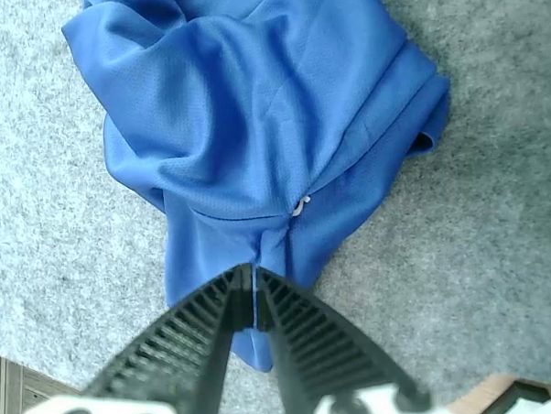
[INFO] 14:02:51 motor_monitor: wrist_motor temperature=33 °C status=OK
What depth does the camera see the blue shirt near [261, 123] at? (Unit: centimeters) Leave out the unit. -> 18.5
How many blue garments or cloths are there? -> There is one.
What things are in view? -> Crumpled blue fabric, a grey felt-like surface, black ribbed gripper fingers
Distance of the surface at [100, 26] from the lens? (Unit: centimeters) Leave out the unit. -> 19.0
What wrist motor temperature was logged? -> The logged wrist motor temperature was 33 °C.
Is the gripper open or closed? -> The gripper is closed, or very nearly so.
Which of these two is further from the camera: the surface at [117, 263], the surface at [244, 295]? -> surface at [117, 263]
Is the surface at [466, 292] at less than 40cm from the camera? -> Yes.
